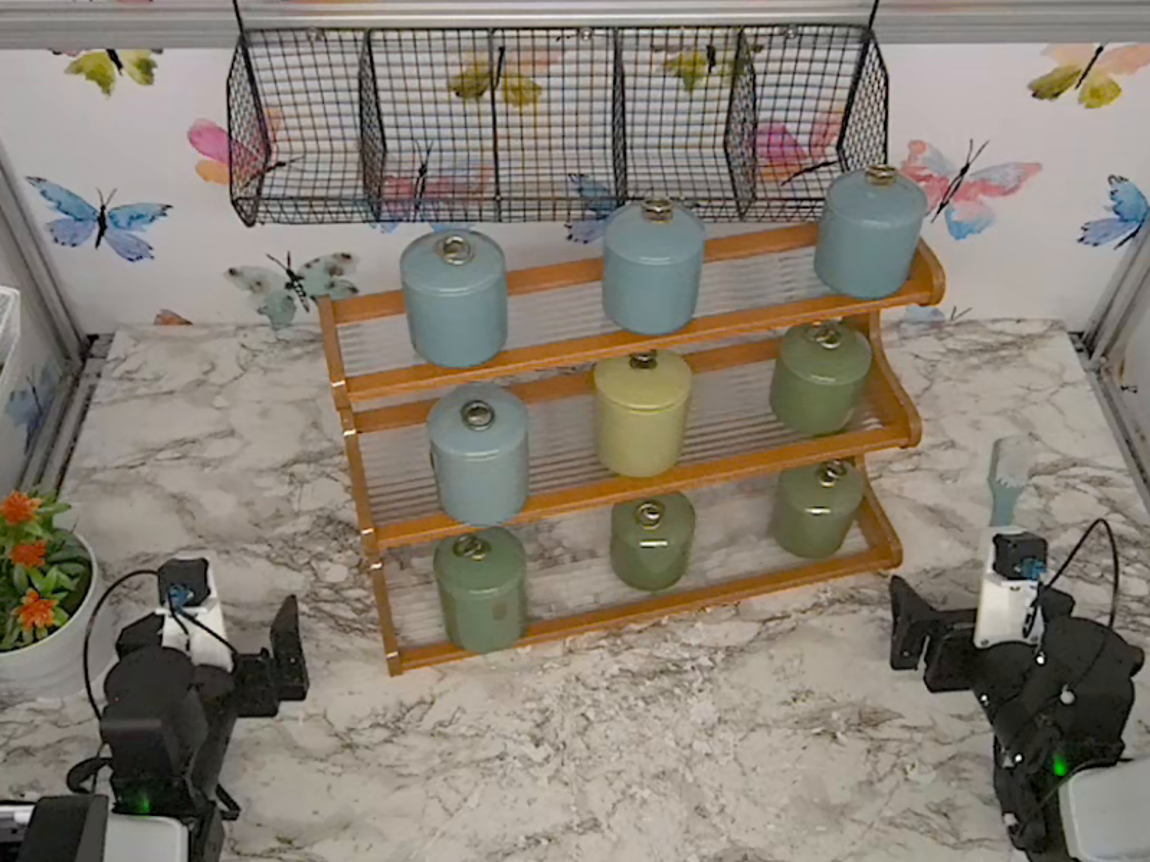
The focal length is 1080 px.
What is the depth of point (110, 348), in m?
1.240
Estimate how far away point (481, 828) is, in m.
0.889
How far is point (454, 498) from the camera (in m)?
0.883
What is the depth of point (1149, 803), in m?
0.617
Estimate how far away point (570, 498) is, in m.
0.907
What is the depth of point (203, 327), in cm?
125.1
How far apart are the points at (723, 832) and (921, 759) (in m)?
0.186
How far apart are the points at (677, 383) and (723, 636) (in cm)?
26.4
